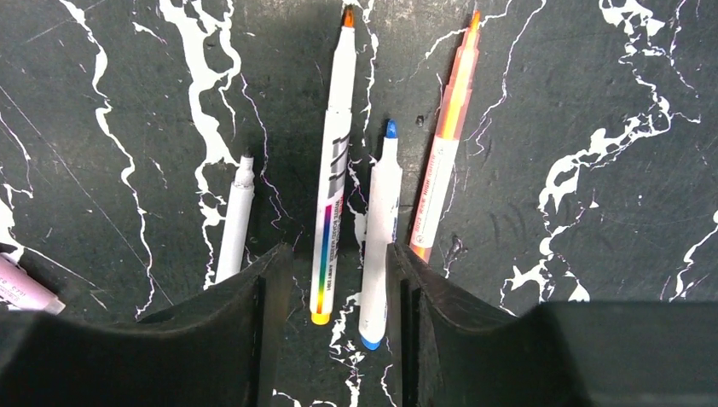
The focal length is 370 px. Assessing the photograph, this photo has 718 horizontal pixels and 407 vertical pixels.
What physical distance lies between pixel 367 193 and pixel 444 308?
87mm

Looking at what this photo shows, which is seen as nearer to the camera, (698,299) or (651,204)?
(651,204)

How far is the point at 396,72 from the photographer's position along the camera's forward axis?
140 millimetres

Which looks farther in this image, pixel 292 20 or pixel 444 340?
pixel 292 20

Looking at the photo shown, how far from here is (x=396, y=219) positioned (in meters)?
0.161

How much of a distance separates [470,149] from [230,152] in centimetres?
9.8

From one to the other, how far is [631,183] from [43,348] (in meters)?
0.206

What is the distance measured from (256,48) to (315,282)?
0.097m

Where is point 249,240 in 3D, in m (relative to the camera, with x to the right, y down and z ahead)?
(-0.049, 0.016, 0.165)

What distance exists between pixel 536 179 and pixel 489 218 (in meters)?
0.027

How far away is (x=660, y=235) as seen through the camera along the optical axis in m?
0.181

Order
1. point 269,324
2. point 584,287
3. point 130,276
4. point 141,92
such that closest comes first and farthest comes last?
1. point 269,324
2. point 141,92
3. point 130,276
4. point 584,287

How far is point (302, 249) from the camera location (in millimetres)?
169

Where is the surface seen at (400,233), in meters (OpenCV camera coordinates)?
(0.019, 0.014, 0.169)

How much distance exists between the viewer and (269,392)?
0.368ft

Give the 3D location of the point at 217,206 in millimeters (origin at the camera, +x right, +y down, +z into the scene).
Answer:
(-60, 1, 157)

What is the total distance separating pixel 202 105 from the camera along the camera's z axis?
0.140 metres

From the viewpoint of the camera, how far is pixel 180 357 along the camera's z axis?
0.054 meters

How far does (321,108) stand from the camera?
14.4 centimetres

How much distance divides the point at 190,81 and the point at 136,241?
0.075 meters

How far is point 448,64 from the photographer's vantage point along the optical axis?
0.462 feet

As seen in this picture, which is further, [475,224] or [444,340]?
[475,224]

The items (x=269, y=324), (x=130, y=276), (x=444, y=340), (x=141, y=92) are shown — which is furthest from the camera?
(x=130, y=276)
